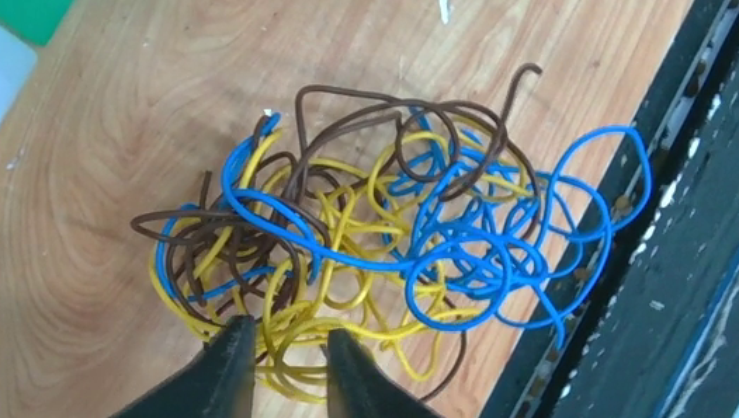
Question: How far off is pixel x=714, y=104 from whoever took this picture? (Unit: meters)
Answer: Pixel x=714, y=104 sits about 0.290 meters away.

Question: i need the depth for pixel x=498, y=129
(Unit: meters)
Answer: Around 0.208 meters.

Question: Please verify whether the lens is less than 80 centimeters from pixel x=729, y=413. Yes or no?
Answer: Yes

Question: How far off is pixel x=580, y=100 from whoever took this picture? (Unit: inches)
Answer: That's 9.9 inches.

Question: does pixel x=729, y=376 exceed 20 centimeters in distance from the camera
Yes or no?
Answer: Yes

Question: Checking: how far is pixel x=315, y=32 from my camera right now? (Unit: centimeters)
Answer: Maybe 19.5 centimeters.

